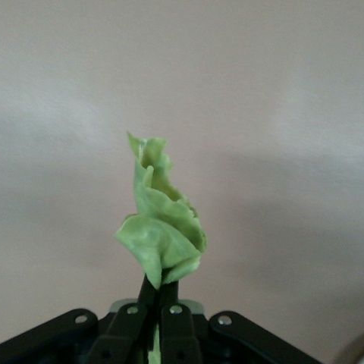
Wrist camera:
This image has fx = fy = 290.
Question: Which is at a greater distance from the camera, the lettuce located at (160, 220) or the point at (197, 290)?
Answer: the point at (197, 290)

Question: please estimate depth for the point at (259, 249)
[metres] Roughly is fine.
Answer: 0.34 metres

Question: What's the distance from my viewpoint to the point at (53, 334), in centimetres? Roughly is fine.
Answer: 10 centimetres

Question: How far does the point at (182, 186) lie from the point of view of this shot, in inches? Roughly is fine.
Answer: 13 inches

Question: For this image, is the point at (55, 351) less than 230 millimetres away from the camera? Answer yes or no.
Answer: yes

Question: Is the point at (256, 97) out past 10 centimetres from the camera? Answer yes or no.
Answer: yes

